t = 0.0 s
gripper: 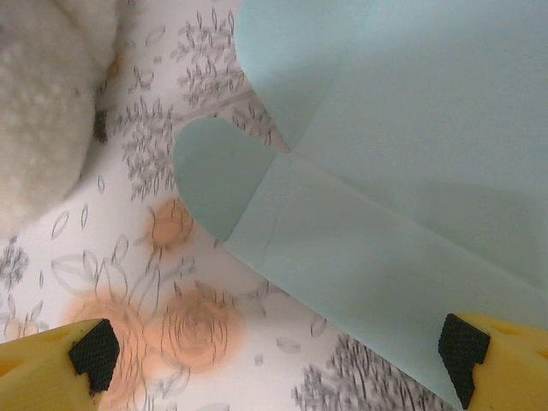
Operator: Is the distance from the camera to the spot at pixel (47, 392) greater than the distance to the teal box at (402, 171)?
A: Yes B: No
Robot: B
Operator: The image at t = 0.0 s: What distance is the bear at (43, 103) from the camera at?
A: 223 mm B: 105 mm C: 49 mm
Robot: B
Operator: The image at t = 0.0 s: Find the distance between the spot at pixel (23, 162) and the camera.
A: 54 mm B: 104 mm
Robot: B
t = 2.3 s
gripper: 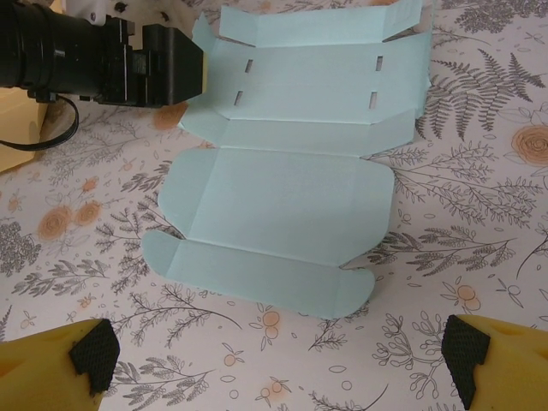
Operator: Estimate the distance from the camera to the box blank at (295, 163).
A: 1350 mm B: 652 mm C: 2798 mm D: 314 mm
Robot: D
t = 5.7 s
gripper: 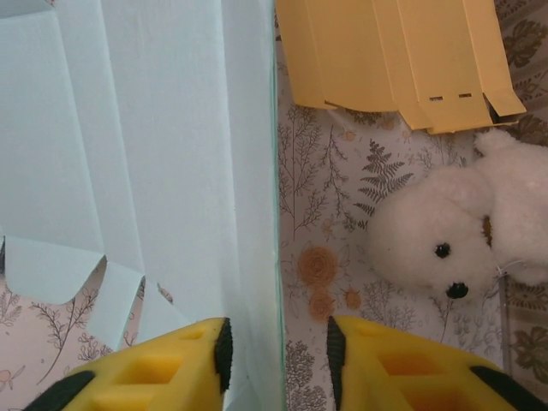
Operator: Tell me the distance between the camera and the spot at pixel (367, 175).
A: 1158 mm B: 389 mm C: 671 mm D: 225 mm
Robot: B
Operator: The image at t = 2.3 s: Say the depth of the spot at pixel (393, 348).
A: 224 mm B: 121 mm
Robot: A
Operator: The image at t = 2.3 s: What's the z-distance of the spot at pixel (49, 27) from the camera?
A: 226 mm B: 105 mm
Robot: A
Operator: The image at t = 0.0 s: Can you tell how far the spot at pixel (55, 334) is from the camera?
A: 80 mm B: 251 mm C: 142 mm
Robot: A
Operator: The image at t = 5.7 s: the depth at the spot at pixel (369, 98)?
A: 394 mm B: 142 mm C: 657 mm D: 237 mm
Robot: A
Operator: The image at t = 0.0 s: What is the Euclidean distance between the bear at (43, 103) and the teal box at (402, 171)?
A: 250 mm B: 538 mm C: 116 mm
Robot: C
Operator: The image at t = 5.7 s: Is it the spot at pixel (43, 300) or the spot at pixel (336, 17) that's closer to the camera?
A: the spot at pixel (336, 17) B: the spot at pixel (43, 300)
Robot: B
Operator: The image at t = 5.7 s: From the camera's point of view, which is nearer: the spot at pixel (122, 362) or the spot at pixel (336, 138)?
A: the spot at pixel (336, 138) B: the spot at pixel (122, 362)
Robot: B
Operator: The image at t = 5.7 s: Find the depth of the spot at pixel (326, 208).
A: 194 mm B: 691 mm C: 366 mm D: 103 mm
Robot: C
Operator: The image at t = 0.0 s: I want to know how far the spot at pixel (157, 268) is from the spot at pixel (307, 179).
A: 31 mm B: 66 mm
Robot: B
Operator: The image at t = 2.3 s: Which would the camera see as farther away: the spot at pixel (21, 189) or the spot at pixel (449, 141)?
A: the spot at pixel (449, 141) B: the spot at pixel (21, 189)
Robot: B
